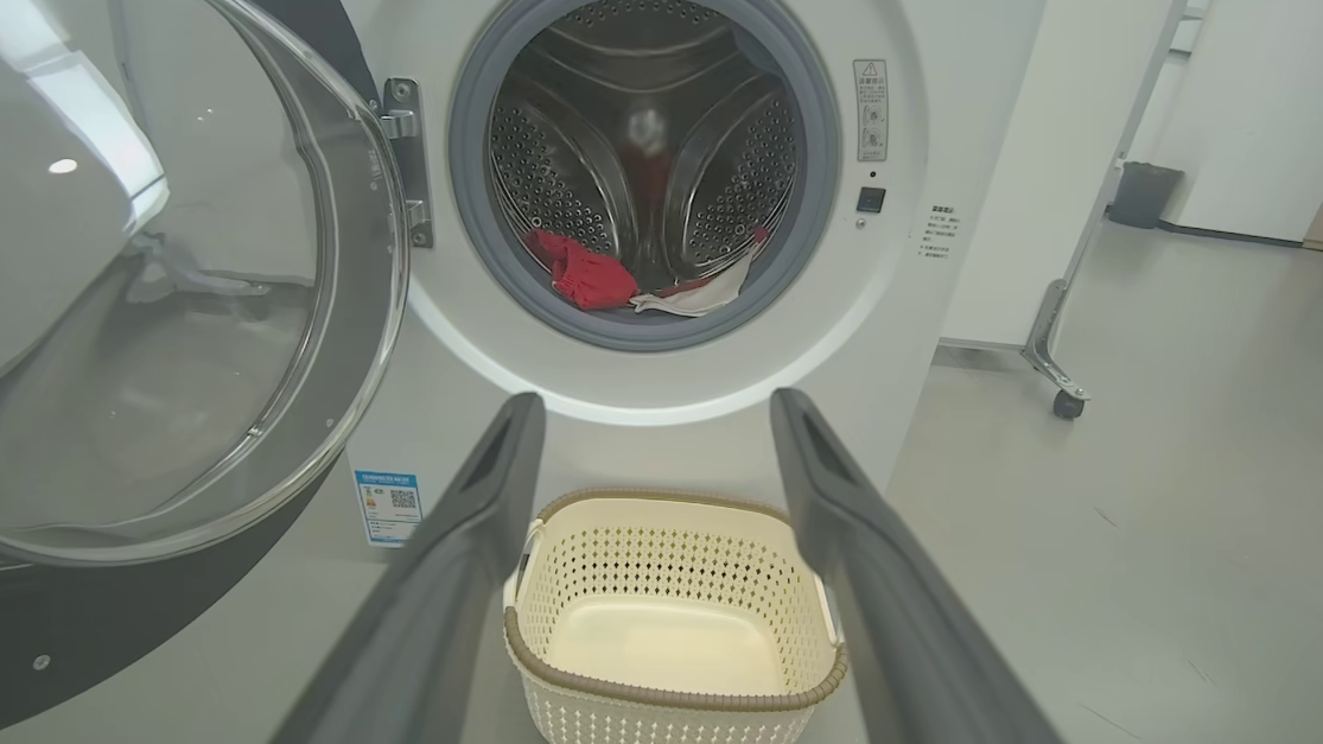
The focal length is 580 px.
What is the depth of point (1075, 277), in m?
1.119
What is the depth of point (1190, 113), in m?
2.402
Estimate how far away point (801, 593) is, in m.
0.539
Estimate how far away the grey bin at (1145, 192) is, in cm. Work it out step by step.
True size ≈ 27.8 cm
Edge pixels: (1134, 227), (1155, 166)
Size in pixels = √((1155 − 1134)² + (227 − 166)²) = 65 px
Distance from the camera = focal length × true size / size in pixels = 580 × 27.8 / 65 = 248.1 cm
